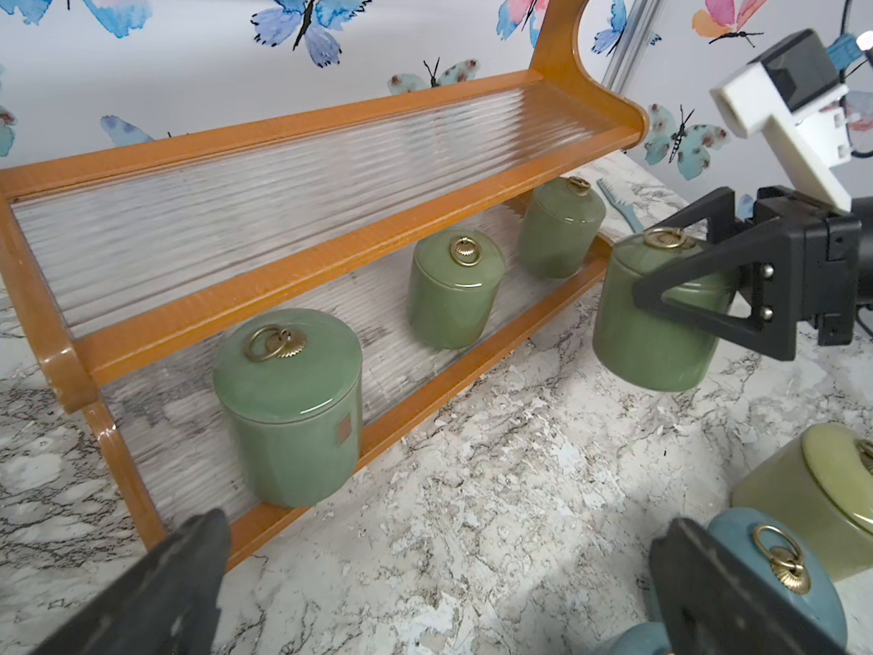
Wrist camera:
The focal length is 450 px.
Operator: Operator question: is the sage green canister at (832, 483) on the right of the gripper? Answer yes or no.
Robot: Yes.
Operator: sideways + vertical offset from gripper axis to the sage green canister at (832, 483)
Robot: 10.0 inches to the right / 6.1 inches down.
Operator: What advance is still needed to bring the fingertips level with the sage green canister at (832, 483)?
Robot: 5.6 inches.
